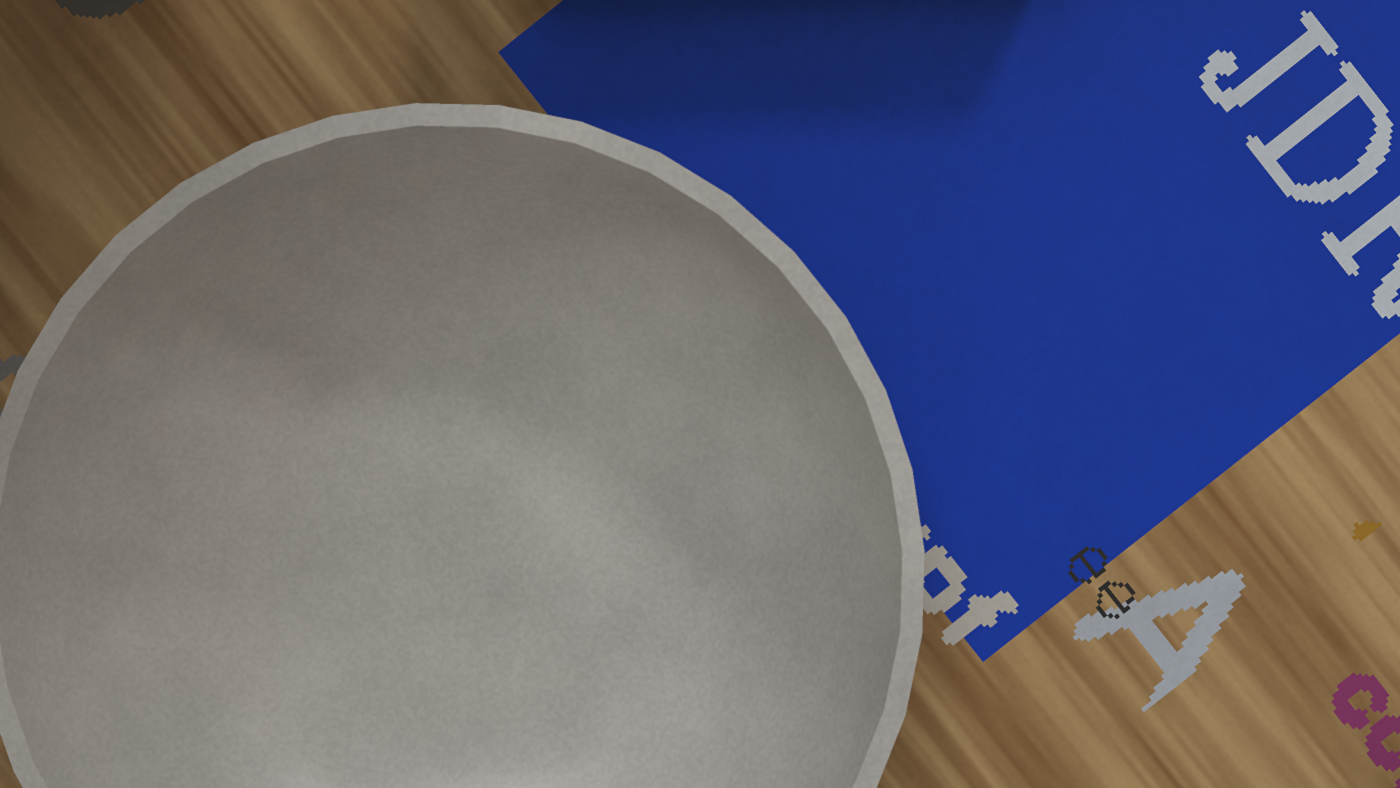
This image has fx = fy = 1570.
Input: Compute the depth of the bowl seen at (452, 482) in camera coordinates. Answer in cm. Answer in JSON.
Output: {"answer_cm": 24.2}
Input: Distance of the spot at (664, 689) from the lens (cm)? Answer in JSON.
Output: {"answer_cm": 24.3}
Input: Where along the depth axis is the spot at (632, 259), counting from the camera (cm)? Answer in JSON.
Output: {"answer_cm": 23.0}
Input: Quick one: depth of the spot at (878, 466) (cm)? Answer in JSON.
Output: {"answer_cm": 21.5}
